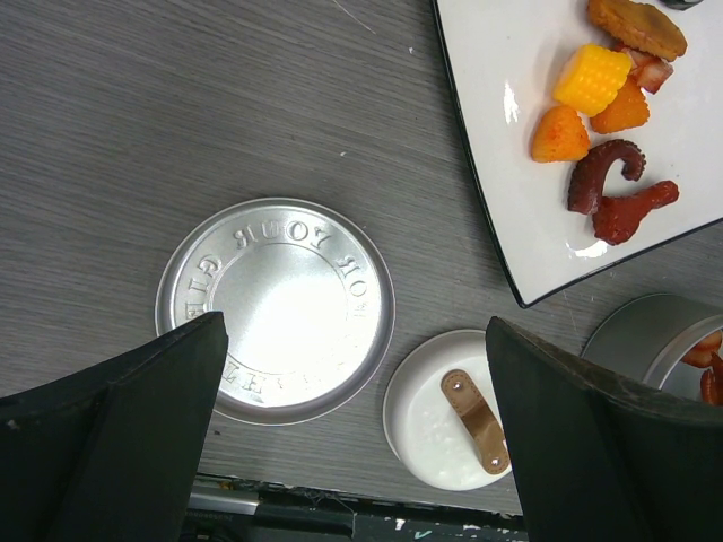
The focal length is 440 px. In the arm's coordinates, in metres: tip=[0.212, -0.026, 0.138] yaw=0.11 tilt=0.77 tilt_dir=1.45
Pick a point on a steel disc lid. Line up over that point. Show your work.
Steel disc lid: at (297, 279)
Going straight down, the gripper lands at: (313, 273)
Offset right in the image ≈ -0.009 m
Offset up in the image ≈ -0.004 m
Image right, in the arm's axes = (cos(yaw), sin(yaw)) = (cos(0.11), sin(0.11)) = (0.994, 0.110)
Image up, in the arm's axes = (-sin(yaw), cos(yaw)) = (-0.110, 0.994)
Move = offset right × image right + offset up × image up = -0.009 × (0.994, 0.110) + (-0.004) × (-0.110, 0.994) = (-0.009, -0.005) m
New position = tip + move = (0.212, -0.026) + (-0.009, -0.005) = (0.203, -0.031) m
Distance to move = √((-0.009)² + (-0.005)²) = 0.010 m
Lined up before moving (within 0.02 m)? 0.010 < 0.02, so yes
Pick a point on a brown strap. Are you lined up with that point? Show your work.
Brown strap: at (460, 390)
Going straight down, the gripper lands at: (313, 273)
Offset right in the image ≈ 0.088 m
Offset up in the image ≈ -0.072 m
Image right, in the arm's axes = (cos(yaw), sin(yaw)) = (cos(0.11), sin(0.11)) = (0.994, 0.110)
Image up, in the arm's axes = (-sin(yaw), cos(yaw)) = (-0.110, 0.994)
Move = offset right × image right + offset up × image up = 0.088 × (0.994, 0.110) + (-0.072) × (-0.110, 0.994) = (0.095, -0.062) m
New position = tip + move = (0.212, -0.026) + (0.095, -0.062) = (0.307, -0.088) m
Distance to move = √(0.095² + (-0.062)²) = 0.113 m
Lined up (within 0.02 m)? 0.113 ≥ 0.02, so no
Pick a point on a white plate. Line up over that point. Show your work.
White plate: at (505, 47)
Going straight down, the gripper lands at: (313, 273)
Offset right in the image ≈ 0.111 m
Offset up in the image ≈ 0.134 m
Image right, in the arm's axes = (cos(yaw), sin(yaw)) = (cos(0.11), sin(0.11)) = (0.994, 0.110)
Image up, in the arm's axes = (-sin(yaw), cos(yaw)) = (-0.110, 0.994)
Move = offset right × image right + offset up × image up = 0.111 × (0.994, 0.110) + 0.134 × (-0.110, 0.994) = (0.096, 0.145) m
New position = tip + move = (0.212, -0.026) + (0.096, 0.145) = (0.308, 0.119) m
Distance to move = √(0.096² + 0.145²) = 0.174 m
Lined up before moving (within 0.02 m)? 0.174 ≥ 0.02, so no
